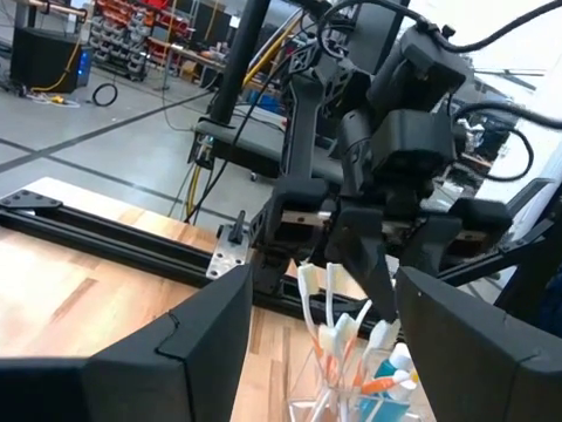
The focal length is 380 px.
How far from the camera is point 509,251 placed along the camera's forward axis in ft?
1.685

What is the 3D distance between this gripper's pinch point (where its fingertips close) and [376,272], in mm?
155

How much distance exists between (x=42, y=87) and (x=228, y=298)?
4351 mm

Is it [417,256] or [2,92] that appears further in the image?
[2,92]

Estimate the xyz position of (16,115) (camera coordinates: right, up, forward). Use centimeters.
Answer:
(-213.7, 77.3, 310.3)

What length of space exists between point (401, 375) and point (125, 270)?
14.56 inches

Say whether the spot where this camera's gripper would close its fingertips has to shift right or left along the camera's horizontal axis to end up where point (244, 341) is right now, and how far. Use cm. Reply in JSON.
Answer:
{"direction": "left", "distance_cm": 2.2}

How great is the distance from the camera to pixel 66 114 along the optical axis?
3.531 metres

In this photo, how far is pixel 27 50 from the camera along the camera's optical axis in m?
3.434

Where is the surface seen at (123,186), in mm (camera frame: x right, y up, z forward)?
(-1075, 164, 2616)

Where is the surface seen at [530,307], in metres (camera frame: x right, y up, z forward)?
(0.366, -0.141, 0.540)

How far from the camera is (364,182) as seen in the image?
0.279m

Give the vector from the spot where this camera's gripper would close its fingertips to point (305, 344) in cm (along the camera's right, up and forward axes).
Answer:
(2.0, -15.7, 39.5)

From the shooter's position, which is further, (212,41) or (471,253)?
(212,41)

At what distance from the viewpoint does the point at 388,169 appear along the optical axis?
0.270m

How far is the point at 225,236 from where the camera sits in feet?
2.148

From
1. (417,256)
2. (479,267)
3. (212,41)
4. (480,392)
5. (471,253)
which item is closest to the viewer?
(480,392)

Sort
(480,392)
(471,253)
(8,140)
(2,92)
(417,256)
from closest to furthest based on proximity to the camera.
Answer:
(480,392) → (417,256) → (471,253) → (8,140) → (2,92)

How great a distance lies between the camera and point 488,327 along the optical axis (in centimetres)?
6.8

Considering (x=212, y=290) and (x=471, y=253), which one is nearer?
(x=212, y=290)

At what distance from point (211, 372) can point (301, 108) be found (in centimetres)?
53.2

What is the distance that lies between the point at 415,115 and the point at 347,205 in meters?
0.076

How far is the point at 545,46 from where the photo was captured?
339.7 centimetres

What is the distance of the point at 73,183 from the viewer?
2447mm

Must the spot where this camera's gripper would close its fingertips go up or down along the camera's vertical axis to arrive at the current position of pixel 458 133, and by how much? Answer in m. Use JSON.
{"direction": "up", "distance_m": 0.075}

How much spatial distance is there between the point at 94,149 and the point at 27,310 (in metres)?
2.970

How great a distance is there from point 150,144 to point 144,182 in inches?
35.62
